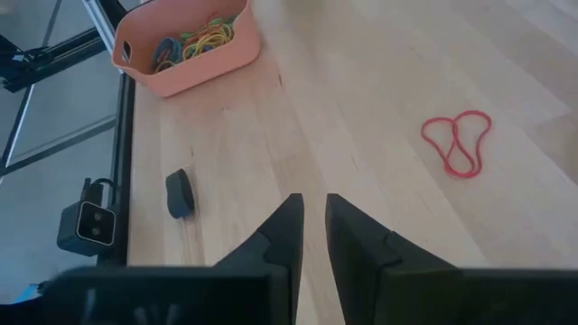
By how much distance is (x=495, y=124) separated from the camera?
0.921 ft

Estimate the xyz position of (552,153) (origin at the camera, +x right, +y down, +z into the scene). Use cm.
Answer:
(23.0, -0.7, 25.3)

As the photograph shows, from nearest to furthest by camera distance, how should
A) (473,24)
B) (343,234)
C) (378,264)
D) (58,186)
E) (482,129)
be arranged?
(378,264) → (343,234) → (482,129) → (473,24) → (58,186)

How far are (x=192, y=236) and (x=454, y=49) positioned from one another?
0.365 meters

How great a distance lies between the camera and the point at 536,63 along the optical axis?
0.300 metres

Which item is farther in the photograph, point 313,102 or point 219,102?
point 219,102

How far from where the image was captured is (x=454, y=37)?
34.8 centimetres

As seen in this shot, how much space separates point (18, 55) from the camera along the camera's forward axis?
22.98 inches

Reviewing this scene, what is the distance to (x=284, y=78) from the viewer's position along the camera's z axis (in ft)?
1.304

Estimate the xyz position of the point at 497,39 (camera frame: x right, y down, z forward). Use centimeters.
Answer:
(23.7, -13.9, 32.9)

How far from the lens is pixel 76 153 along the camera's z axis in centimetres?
180.2

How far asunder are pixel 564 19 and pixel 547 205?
8.88 inches

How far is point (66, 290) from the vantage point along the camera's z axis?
0.112ft

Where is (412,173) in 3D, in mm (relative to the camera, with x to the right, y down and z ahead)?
(119, 11, 280)

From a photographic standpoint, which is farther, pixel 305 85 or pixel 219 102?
pixel 219 102

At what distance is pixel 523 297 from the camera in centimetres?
3.5

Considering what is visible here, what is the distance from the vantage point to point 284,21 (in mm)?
462

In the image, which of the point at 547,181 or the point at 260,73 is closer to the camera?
the point at 547,181

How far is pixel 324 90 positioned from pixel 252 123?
0.099m

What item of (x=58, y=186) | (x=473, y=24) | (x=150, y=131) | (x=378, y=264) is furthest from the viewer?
(x=58, y=186)

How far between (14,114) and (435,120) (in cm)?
302.3

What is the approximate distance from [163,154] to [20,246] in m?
1.767

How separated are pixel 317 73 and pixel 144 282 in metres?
0.377
